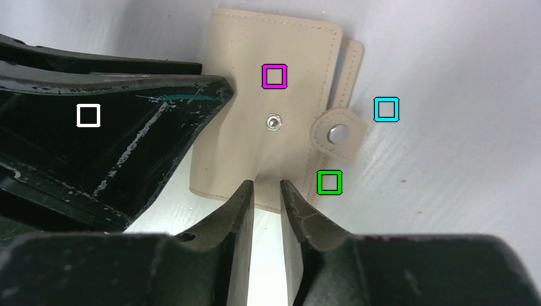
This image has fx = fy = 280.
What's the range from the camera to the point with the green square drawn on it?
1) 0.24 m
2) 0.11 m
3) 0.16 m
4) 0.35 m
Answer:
3)
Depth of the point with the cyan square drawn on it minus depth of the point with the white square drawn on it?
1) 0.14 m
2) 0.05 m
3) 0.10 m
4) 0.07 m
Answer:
2)
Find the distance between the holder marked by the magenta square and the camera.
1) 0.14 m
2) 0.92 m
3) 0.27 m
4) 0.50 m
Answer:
1)
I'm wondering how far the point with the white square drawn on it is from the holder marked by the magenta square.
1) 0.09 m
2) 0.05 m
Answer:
1)
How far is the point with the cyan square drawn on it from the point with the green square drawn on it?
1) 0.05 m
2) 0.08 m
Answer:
1)
